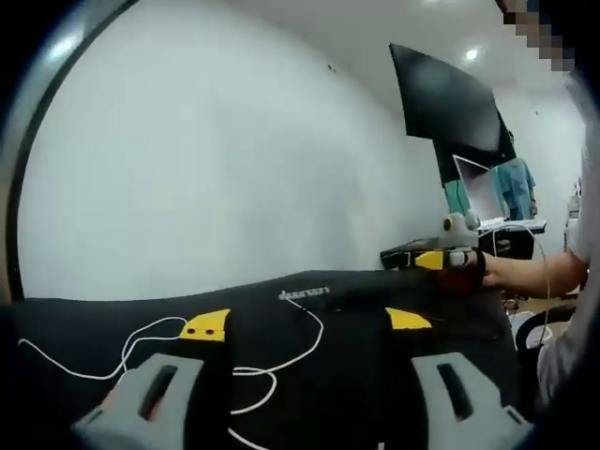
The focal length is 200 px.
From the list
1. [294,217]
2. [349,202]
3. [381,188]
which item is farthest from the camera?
[381,188]

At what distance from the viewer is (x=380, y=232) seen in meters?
1.37

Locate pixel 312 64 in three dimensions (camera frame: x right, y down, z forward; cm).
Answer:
(6.3, -120.7, 112.3)

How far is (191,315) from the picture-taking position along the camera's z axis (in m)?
0.32

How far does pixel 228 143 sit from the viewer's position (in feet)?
2.13

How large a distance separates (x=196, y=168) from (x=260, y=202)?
26.8 cm

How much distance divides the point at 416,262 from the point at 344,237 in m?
0.83

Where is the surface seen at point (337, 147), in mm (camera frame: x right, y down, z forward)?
(198, -473, 1129)

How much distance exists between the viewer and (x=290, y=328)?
270 mm

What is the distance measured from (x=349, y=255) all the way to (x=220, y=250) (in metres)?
0.71

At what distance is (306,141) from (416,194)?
1.93m

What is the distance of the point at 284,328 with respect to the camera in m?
0.27

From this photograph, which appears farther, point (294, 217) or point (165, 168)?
point (294, 217)

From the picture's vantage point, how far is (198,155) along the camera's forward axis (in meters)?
0.57

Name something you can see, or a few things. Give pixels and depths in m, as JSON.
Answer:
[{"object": "black cloth-covered bench", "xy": [355, 374], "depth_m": 0.143}, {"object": "plain white wall", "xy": [207, 169], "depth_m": 0.589}, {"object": "large dark screen", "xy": [450, 104], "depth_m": 0.459}]

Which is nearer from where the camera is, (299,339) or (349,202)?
(299,339)

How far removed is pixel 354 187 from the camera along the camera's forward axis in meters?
1.20

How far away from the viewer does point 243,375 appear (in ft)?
0.48
